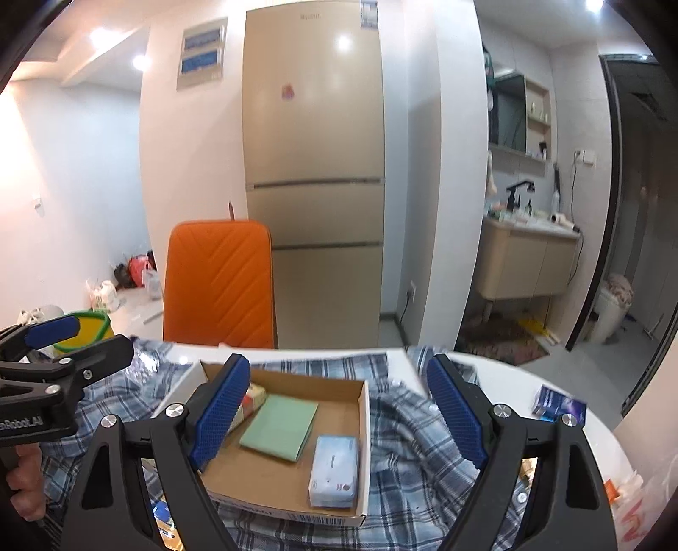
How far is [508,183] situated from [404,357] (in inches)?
62.52

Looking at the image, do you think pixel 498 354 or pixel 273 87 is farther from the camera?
pixel 498 354

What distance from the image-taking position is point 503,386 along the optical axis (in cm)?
32.7

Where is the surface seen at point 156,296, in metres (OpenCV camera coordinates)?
(-1.735, 0.104, 2.032)

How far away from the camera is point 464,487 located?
0.173 m

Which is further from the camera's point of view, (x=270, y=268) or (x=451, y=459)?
(x=270, y=268)

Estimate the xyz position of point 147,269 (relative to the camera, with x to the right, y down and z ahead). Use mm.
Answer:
(-1948, -170, 2130)

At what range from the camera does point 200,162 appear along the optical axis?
1.251 metres

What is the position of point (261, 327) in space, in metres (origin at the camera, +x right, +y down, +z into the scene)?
(-0.176, 0.094, 0.571)

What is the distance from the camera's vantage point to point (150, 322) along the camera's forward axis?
172.0cm

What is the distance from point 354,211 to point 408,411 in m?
0.788

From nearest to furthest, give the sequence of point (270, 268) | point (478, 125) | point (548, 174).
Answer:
1. point (270, 268)
2. point (478, 125)
3. point (548, 174)

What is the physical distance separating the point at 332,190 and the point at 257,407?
788mm

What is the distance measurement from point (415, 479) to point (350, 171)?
2.965ft

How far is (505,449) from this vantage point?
0.167ft

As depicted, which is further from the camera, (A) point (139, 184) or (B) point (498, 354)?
(A) point (139, 184)

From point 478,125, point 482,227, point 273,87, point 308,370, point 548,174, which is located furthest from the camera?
point 548,174

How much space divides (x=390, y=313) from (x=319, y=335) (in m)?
0.747

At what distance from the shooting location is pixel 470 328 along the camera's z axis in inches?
64.68

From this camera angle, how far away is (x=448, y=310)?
1.244 metres

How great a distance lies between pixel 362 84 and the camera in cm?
72.4

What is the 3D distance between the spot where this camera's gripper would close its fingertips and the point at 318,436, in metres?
0.176

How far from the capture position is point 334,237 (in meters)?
0.978

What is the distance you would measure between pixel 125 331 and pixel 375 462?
2.242 metres

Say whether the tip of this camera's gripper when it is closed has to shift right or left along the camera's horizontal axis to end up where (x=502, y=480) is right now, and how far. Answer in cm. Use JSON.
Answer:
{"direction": "right", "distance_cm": 4.0}

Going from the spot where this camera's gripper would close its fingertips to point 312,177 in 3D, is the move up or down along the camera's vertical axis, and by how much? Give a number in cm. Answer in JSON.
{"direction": "up", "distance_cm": 42.6}

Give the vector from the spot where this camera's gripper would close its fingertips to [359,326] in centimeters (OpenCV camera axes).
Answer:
(9.1, 14.9, 103.9)
